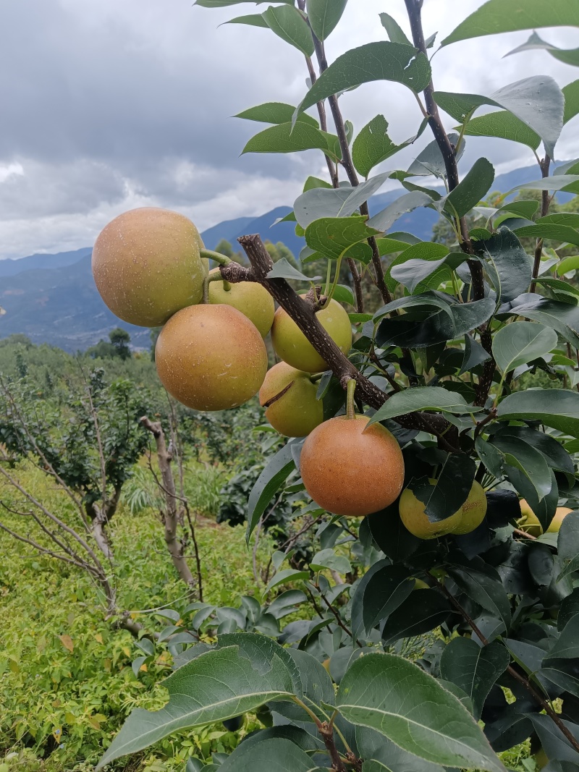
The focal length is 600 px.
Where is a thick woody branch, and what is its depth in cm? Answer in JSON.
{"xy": [319, 333], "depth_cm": 44.8}
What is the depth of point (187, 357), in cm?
43.5
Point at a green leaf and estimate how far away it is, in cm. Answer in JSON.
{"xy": [370, 70], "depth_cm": 38.3}
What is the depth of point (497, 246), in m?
0.49
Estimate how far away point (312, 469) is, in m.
0.44
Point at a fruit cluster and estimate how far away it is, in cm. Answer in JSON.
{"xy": [238, 365], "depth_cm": 44.2}
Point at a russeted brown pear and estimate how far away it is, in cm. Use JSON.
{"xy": [149, 265], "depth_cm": 43.3}
